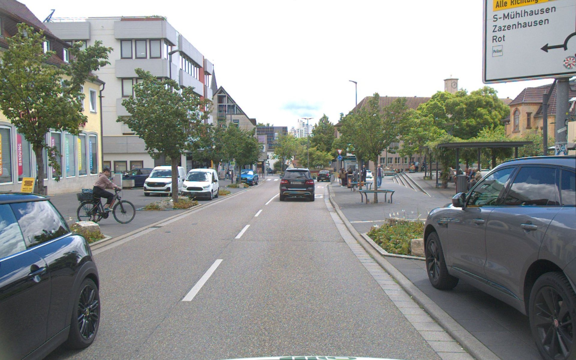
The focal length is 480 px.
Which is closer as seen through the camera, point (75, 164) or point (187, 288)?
point (187, 288)

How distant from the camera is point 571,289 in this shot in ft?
11.9

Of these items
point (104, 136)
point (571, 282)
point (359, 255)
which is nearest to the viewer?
point (571, 282)

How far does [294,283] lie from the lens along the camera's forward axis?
6.95 metres

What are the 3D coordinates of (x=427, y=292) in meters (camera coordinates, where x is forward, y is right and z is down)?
(6.36, 1.77, 1.45)

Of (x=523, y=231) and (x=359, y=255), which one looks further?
(x=359, y=255)

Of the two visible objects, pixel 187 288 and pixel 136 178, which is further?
pixel 136 178

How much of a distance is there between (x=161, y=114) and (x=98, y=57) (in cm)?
1013

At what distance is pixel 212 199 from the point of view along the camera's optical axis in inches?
1087

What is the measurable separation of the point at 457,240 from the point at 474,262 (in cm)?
59

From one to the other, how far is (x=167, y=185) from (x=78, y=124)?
1897 cm

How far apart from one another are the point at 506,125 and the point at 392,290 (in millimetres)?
74961

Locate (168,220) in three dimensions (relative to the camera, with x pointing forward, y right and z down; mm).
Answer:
(16741, -4308, 1427)

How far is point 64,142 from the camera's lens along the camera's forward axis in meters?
30.6

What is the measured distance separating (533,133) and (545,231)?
70779 millimetres

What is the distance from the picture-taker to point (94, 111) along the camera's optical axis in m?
35.4

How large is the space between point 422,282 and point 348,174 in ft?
106

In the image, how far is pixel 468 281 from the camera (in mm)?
6074

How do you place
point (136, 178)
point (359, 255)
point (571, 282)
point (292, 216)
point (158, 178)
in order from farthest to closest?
1. point (136, 178)
2. point (158, 178)
3. point (292, 216)
4. point (359, 255)
5. point (571, 282)

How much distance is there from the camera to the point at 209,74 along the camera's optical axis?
69.4m

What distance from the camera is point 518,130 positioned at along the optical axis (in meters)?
68.1

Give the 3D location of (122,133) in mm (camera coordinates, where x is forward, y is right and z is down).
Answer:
(48641, -17128, -4163)

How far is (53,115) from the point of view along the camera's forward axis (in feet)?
33.5
